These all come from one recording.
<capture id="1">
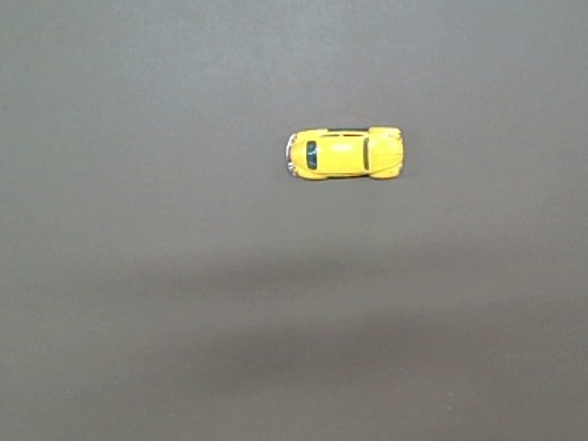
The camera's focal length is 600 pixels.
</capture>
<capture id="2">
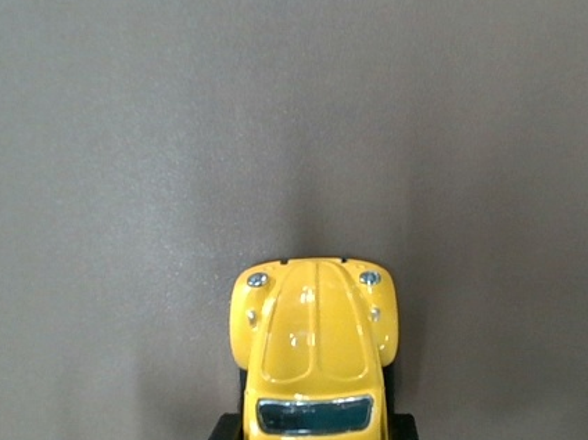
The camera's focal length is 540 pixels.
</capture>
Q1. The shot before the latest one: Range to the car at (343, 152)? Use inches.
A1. ~21.3 inches

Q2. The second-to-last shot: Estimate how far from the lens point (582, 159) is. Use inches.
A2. ~22.5 inches

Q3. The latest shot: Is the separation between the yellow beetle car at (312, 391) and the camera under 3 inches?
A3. no

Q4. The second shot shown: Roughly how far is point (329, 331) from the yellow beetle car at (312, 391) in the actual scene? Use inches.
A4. ~0.6 inches

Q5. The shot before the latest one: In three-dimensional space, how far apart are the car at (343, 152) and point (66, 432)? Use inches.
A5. ~15.9 inches

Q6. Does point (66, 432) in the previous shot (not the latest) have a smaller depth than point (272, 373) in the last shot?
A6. no

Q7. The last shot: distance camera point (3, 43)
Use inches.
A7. ~6.8 inches

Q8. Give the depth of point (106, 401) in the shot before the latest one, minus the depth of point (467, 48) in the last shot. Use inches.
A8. 17.8 inches

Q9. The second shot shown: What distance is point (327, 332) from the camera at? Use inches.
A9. ~5.6 inches

